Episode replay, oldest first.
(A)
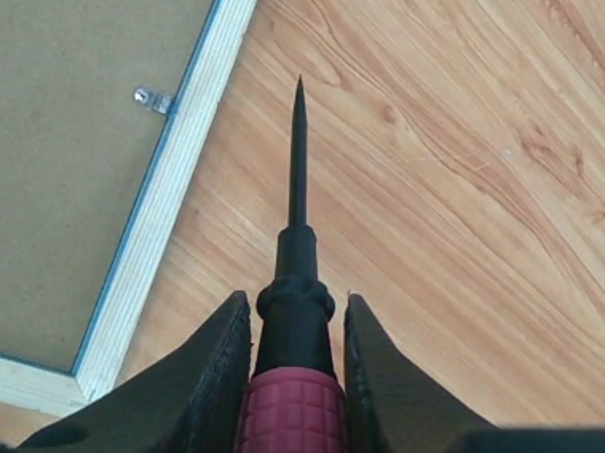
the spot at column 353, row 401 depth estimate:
9.9 cm
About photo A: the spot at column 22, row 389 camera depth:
25.5 cm
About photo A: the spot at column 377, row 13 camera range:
34.7 cm
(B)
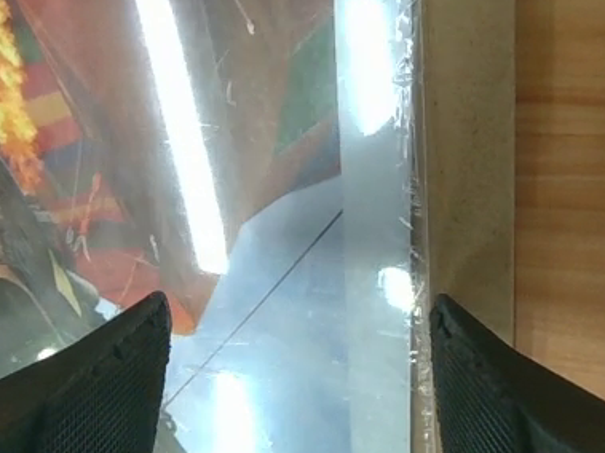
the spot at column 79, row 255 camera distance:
19.6 cm
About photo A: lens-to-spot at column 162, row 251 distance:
28.1 cm
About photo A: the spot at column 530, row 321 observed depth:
38.7 cm
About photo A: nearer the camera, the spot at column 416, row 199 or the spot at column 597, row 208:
the spot at column 416, row 199
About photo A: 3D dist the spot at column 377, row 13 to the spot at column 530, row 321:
19.1 cm
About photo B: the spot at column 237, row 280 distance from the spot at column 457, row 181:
6.4 cm
